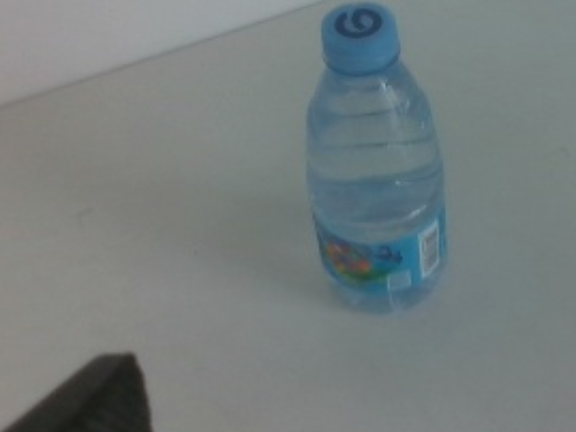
nearer to lens (the bottle at (x=377, y=163) / the surface at (x=290, y=353)): the bottle at (x=377, y=163)
line length the bottle at (x=377, y=163) to the surface at (x=290, y=353): 12.2 cm
deeper object, the surface at (x=202, y=358) vs the surface at (x=76, y=20): the surface at (x=76, y=20)
more remote of the surface at (x=450, y=202) and the surface at (x=93, y=97): the surface at (x=93, y=97)
measured distance the surface at (x=93, y=97) to the surface at (x=557, y=142): 30.0 cm
the surface at (x=557, y=142) depth from viewpoint: 55.8 cm
the surface at (x=463, y=73) distance from viewpoint: 61.3 cm
